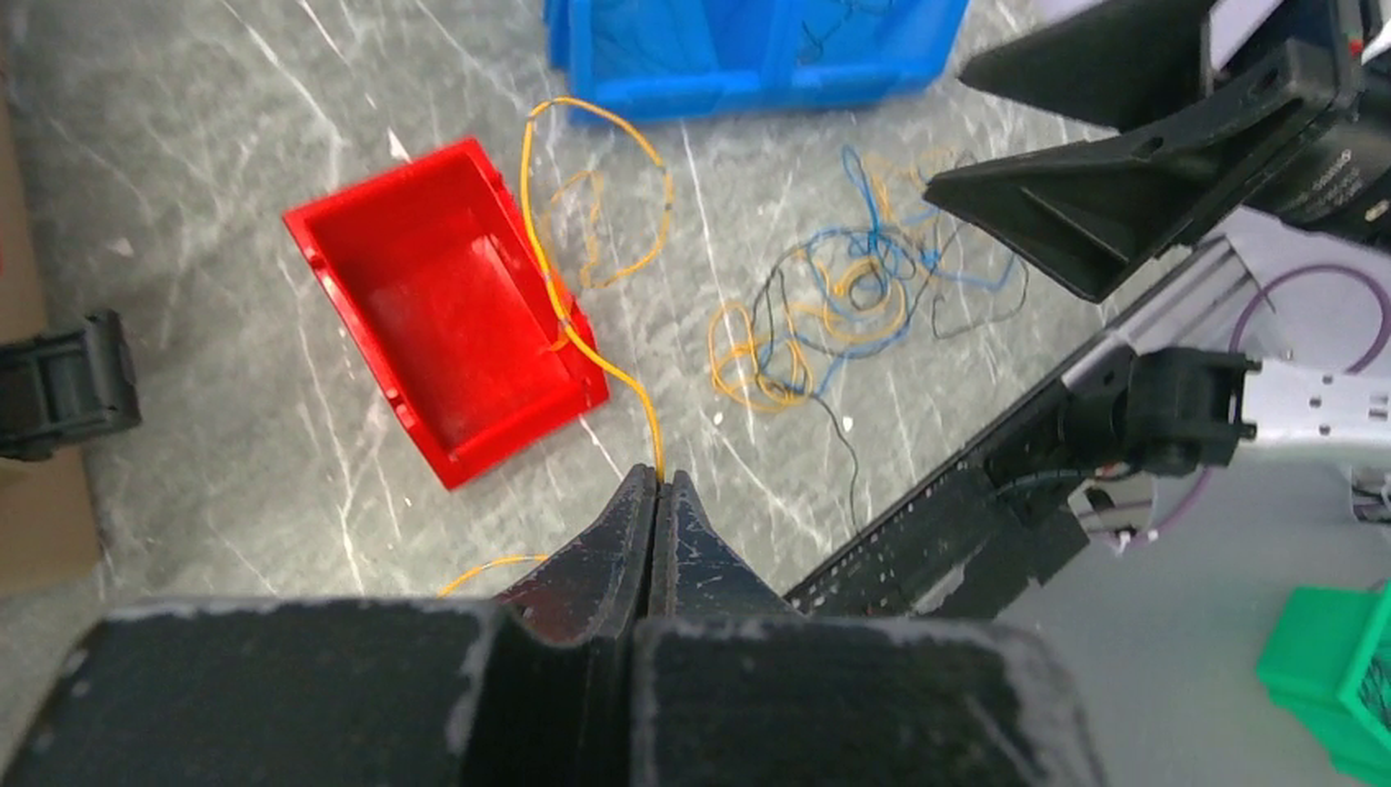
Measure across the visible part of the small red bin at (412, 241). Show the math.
Physical size ≈ 18.0 cm
Edges: (379, 176), (532, 440)
Apparent size = √((532 - 379)² + (440 - 176)²) = 305 px
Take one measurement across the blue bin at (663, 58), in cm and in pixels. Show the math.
Physical size ≈ 31.0 cm
Edges: (550, 60), (945, 60)
Apparent size = 945 - 550 = 395 px
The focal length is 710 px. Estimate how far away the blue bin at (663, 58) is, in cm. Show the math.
Distance = focal length × physical size / apparent size = 710 × 31.0 / 395 = 55.7 cm
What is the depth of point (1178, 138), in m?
0.22
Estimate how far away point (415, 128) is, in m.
0.50
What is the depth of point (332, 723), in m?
0.03
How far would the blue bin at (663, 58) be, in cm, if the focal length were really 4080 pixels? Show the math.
Distance = focal length × physical size / apparent size = 4080 × 31.0 / 395 = 320.2 cm
